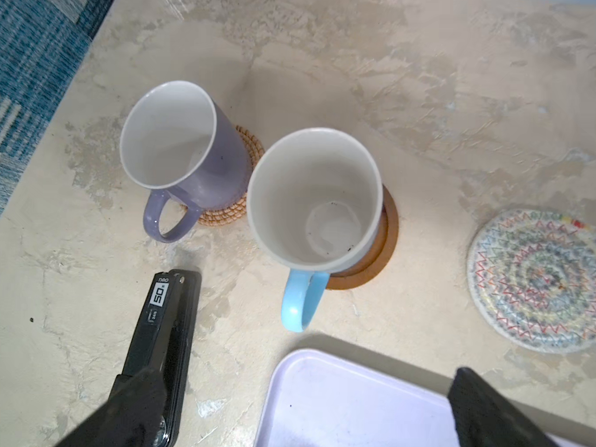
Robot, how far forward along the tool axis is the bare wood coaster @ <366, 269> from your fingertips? Approximately 6.0 in
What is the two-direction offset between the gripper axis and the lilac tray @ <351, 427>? 1.5 in to the right and 6.5 in down
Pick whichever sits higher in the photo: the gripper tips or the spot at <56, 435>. The gripper tips
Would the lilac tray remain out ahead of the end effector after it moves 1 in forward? Yes
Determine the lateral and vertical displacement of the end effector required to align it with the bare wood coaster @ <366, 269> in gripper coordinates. 2.1 in to the right and 2.6 in down
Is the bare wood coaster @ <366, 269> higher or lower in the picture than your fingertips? Higher
